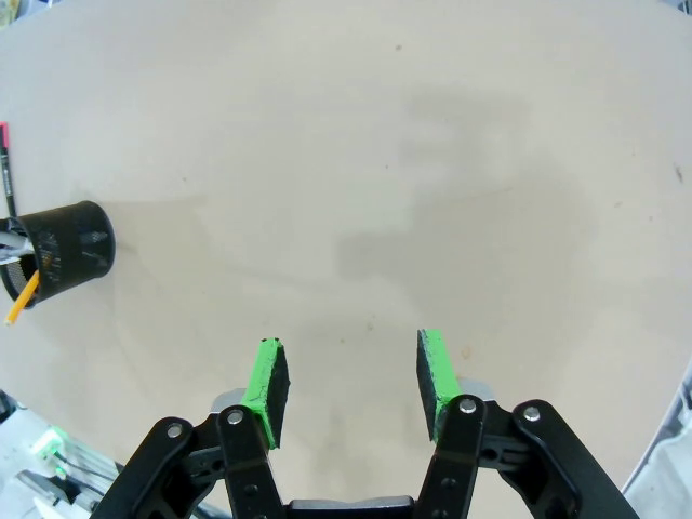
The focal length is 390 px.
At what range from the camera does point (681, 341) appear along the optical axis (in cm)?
24.9

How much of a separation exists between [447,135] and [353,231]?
96 mm

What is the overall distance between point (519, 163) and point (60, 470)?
103.2 centimetres

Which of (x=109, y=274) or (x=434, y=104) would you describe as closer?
(x=434, y=104)

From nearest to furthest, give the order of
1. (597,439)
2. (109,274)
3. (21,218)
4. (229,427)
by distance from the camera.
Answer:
(229,427) → (21,218) → (597,439) → (109,274)

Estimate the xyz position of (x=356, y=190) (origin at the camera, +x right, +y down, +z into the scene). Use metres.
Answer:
(0.007, -0.054, 0.277)

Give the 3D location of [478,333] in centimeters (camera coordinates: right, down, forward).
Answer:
(10.0, 5.1, 28.5)

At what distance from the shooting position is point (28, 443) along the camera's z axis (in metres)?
0.586

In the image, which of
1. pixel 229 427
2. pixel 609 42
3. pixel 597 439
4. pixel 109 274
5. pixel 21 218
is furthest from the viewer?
pixel 109 274

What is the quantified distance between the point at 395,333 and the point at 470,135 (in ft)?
0.515

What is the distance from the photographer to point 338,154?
272mm

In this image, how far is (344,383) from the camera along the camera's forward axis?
319mm

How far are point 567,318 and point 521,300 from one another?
1.66 inches

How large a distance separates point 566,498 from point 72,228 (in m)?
0.376

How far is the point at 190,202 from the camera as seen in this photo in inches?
12.04

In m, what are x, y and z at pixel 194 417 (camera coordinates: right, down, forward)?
(-0.160, 0.158, 0.369)

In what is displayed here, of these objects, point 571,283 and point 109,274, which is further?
point 109,274

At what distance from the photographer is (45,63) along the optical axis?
11.89 inches

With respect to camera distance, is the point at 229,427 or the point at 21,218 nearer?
the point at 229,427

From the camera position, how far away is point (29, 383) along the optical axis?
44.4cm

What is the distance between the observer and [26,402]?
466mm

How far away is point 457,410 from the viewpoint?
0.097 meters

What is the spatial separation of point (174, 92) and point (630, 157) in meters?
0.363
